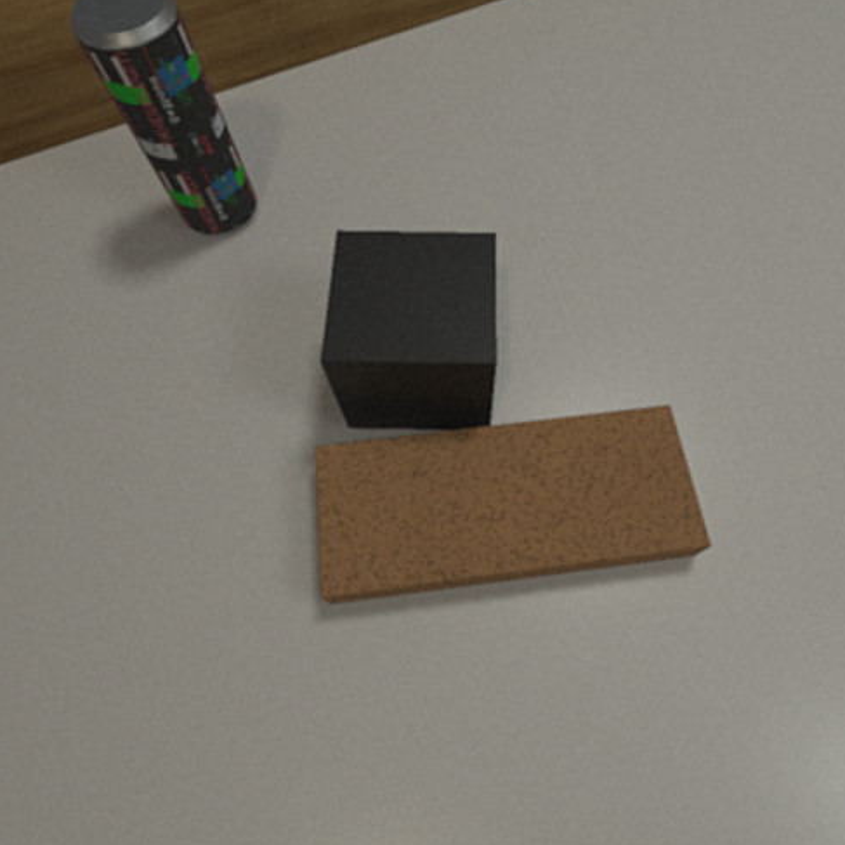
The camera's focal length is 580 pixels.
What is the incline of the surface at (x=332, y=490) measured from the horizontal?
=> 0 deg
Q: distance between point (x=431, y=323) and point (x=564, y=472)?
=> 107 millimetres
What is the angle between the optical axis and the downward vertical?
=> 26 deg
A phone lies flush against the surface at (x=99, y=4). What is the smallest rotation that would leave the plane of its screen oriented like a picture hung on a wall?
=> 90 deg
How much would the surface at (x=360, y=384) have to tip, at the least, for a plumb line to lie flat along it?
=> 0 deg
